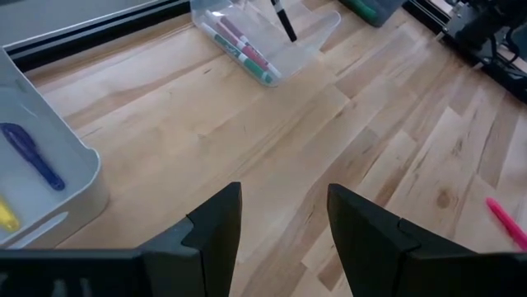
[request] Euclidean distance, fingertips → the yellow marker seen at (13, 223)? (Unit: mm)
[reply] about 259 millimetres
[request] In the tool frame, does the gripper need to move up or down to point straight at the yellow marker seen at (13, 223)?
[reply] down
